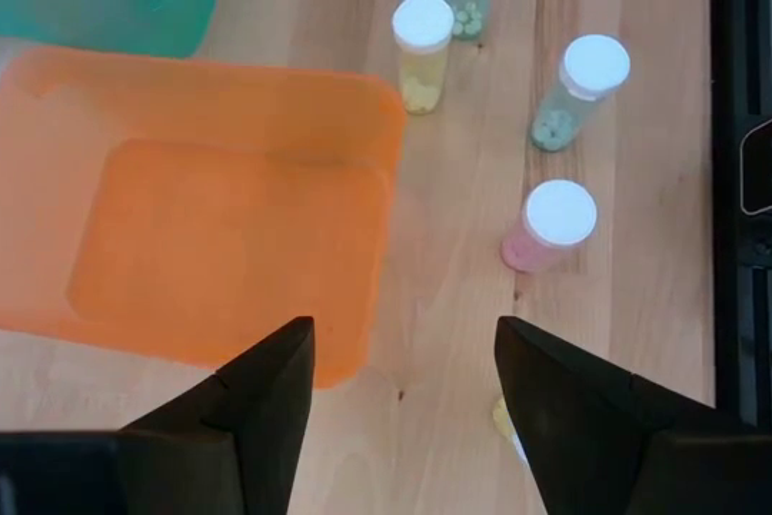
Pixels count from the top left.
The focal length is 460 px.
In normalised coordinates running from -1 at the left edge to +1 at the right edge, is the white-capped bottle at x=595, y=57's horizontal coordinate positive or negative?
Positive.
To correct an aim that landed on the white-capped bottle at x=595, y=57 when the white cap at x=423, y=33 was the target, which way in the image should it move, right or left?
Left.
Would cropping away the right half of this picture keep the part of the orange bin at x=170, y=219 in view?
Yes.
